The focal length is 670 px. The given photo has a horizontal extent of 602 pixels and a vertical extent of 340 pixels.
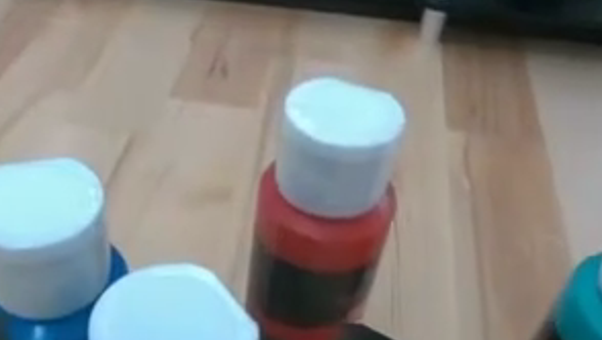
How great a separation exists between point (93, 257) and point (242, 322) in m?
0.04

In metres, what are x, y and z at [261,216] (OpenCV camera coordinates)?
(-0.010, 0.012, 0.165)

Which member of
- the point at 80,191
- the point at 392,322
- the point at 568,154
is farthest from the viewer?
the point at 568,154

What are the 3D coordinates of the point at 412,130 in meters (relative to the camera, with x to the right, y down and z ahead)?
(0.050, -0.018, 0.325)

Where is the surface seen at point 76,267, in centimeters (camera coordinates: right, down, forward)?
(-4.2, 1.8, 11.8)

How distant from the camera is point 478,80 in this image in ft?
1.20

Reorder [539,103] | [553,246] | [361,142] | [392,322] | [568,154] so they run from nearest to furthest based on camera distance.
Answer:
[361,142]
[392,322]
[553,246]
[568,154]
[539,103]

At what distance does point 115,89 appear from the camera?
325 mm

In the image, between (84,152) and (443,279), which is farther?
(84,152)

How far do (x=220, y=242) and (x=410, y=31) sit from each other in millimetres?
200

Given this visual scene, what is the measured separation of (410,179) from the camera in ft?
0.97

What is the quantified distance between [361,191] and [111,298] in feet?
0.22

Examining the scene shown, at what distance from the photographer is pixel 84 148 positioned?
11.29 inches

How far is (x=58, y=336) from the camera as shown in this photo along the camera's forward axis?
0.12m

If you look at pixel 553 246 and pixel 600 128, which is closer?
pixel 553 246

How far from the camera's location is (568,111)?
350 millimetres

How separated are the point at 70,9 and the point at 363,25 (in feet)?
0.56

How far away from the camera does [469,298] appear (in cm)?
24.7

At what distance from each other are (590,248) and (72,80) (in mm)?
243

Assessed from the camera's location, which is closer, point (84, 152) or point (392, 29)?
point (84, 152)

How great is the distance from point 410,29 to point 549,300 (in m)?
0.20

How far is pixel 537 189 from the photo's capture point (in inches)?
11.82

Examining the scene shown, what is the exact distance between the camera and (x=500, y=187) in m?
0.30
